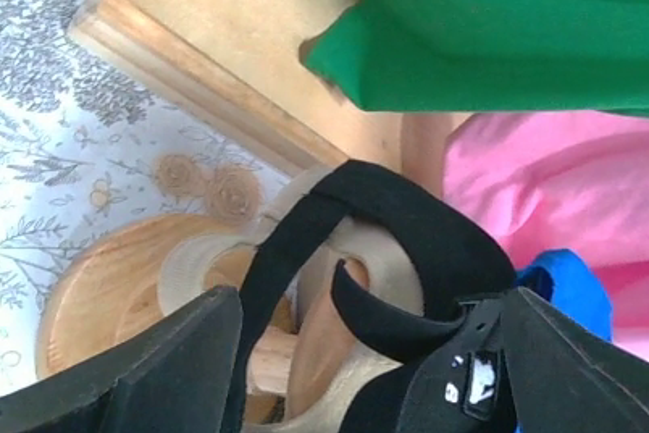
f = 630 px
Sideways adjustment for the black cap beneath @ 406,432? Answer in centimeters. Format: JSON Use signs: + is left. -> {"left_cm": -1.0}
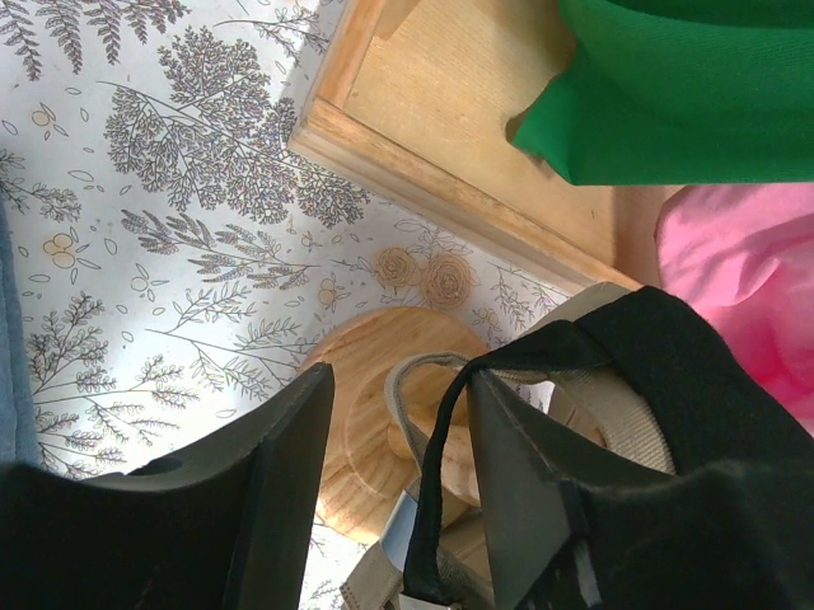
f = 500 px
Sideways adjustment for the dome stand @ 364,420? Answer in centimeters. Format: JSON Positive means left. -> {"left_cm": 2.4}
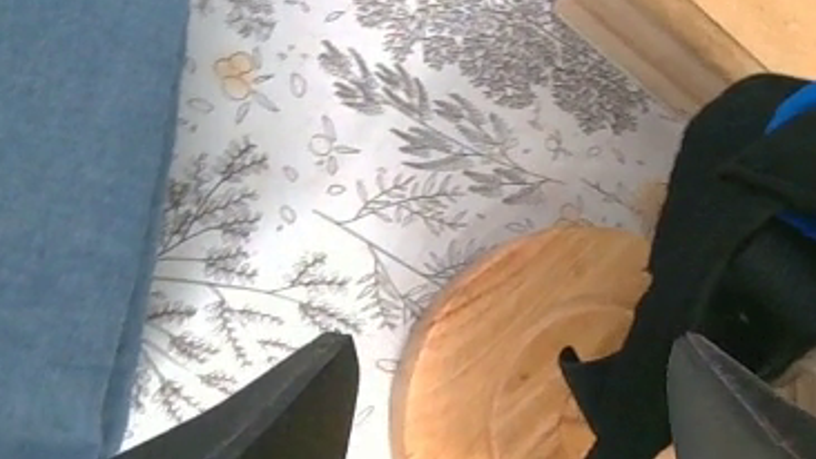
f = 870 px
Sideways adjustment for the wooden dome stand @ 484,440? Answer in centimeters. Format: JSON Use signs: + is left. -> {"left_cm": 1.4}
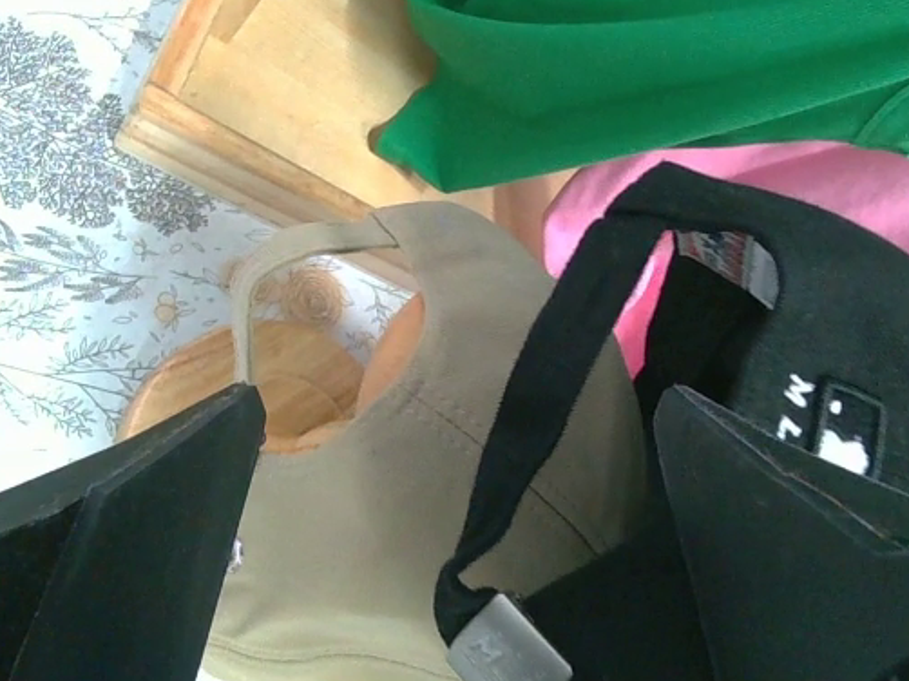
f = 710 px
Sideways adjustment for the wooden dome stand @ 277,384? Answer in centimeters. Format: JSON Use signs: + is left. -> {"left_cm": 10.2}
